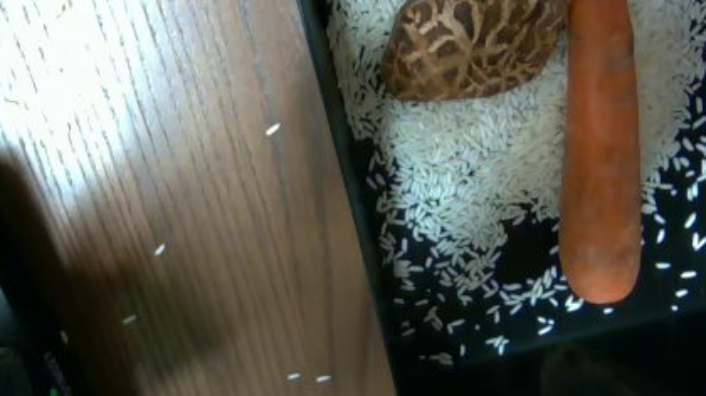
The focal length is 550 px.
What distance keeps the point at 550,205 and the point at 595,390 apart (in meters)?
0.163

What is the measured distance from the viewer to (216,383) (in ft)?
0.855

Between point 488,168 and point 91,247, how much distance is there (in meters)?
0.169

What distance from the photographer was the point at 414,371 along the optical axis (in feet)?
0.870

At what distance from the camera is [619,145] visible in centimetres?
20.3

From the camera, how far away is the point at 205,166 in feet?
0.705

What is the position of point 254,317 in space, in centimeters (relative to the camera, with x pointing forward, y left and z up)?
(24.8, 4.5, -5.5)

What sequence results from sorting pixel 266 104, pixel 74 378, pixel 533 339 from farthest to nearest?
1. pixel 533 339
2. pixel 74 378
3. pixel 266 104

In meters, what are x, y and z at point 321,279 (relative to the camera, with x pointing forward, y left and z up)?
(0.244, 0.014, -0.036)

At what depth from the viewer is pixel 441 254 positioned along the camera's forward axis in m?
0.243

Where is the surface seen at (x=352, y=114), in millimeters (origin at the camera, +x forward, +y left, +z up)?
(210, 1, 32)

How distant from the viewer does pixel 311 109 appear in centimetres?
21.1

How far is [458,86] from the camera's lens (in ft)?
0.617

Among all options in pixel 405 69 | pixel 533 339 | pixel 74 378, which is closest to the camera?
pixel 405 69

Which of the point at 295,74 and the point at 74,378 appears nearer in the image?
the point at 295,74

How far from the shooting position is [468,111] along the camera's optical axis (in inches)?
8.44

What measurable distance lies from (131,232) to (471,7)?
0.516 feet

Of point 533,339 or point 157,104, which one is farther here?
point 533,339

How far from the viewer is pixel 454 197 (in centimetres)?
23.1

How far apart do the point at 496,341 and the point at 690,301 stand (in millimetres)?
90

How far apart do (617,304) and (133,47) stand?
239mm

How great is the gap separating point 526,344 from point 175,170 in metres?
0.181

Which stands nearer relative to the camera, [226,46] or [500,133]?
[226,46]
